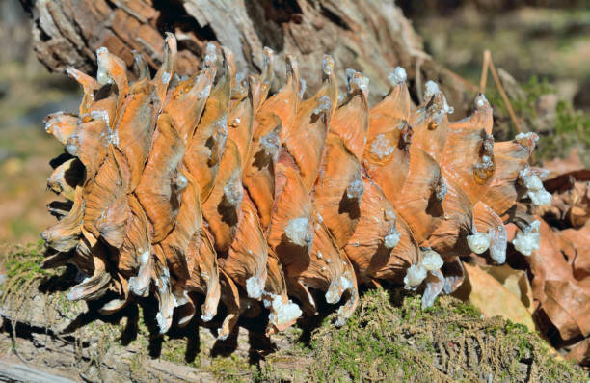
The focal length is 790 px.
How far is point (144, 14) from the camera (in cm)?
46.2
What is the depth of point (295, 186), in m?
0.342
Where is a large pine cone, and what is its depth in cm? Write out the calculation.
Position in the image: (274, 189)
Opposite edges: (50, 185), (544, 193)
Apparent size = √((544 - 50)² + (193 - 185)²) = 494 px
True size ≈ 21.9 cm
Depth = focal length × true size / apparent size = 790 × 21.9 / 494 = 35.0 cm
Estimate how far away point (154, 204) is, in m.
0.338
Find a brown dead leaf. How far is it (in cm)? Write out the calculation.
Position in the image: (493, 297)
Opposite edges: (465, 278), (534, 325)
Apparent size = √((534 - 465)² + (325 - 278)²) = 83 px
True size ≈ 4.3 cm
Depth = focal length × true size / apparent size = 790 × 4.3 / 83 = 40.9 cm
